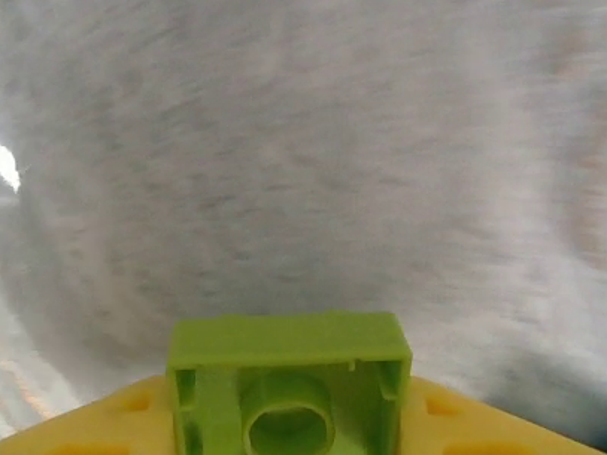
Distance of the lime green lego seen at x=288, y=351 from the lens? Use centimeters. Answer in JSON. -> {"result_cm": 7.5}
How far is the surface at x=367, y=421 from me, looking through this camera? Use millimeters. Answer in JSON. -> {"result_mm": 77}
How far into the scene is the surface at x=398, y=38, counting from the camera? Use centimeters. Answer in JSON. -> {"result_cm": 8.8}
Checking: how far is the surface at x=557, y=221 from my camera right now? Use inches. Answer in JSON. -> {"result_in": 4.2}
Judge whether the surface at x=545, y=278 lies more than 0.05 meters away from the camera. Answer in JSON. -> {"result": true}
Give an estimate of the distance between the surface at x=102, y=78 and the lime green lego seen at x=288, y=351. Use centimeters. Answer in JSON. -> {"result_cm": 4.6}
